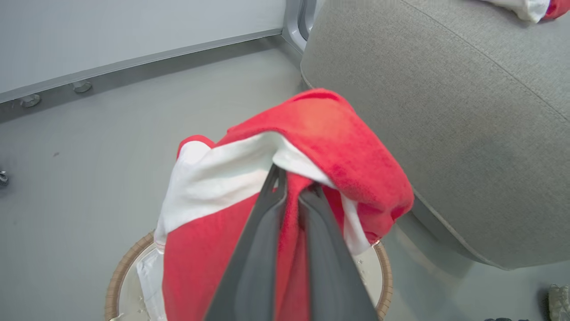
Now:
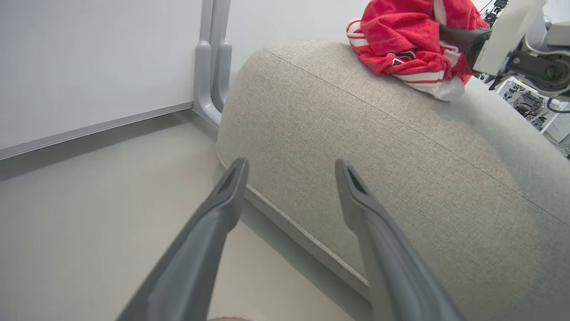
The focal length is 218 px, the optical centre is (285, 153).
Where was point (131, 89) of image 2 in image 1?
[238, 13]
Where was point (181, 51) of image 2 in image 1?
out of view
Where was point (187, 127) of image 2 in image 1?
[274, 53]
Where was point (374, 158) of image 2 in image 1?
[434, 73]
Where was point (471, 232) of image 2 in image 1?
[505, 142]
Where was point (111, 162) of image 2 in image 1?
[220, 74]
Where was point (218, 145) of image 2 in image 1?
[303, 63]
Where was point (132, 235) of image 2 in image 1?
[236, 124]
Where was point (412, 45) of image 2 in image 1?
out of view
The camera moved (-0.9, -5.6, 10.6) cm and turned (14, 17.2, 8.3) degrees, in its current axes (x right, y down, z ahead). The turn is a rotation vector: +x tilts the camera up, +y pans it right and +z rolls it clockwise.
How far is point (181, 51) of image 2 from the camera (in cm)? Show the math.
Same point in image 1: out of view, so can't triangulate
Depth ~ 47.4 cm
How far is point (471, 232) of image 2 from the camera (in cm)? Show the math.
Same point in image 1: (505, 142)
Lens distortion: too large to triangulate
Depth ~ 21.6 cm
